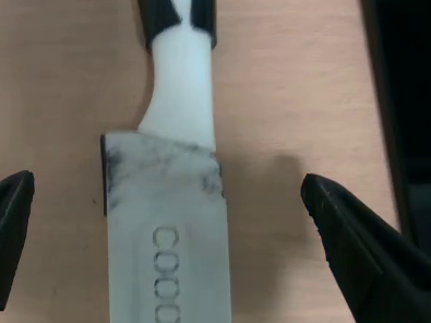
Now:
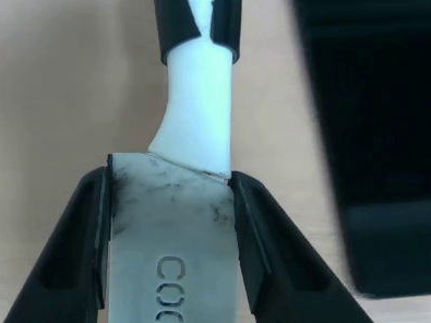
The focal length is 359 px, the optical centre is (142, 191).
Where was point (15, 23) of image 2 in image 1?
out of view
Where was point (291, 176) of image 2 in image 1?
[341, 145]
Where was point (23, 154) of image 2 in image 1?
[9, 109]
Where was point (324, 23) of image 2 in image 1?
out of view
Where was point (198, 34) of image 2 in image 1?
moved
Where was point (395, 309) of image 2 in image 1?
out of view
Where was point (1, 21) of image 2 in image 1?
out of view
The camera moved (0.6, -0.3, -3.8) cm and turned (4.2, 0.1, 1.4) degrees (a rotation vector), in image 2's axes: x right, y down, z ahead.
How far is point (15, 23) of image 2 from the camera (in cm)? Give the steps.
Same point in image 1: out of view, so can't triangulate
Depth ~ 23.7 cm
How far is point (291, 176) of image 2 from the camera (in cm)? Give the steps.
Same point in image 1: (341, 145)
Lens distortion: small
Corrected for the turn = (341, 145) rotated by (-4.2, -0.1, -1.4) degrees = (338, 167)
Disparity in x = 338 - 291 = 47 px
Pixels from centre = 338 - 142 = 196 px
Depth = (focal length * move right - pixels from centre * move ahead) / disparity = (359 * 0.6 - 196 * (-3.8)) / 47 = (215.4 - (-744.8)) / 47 = 960.2 / 47 = 20.4 cm
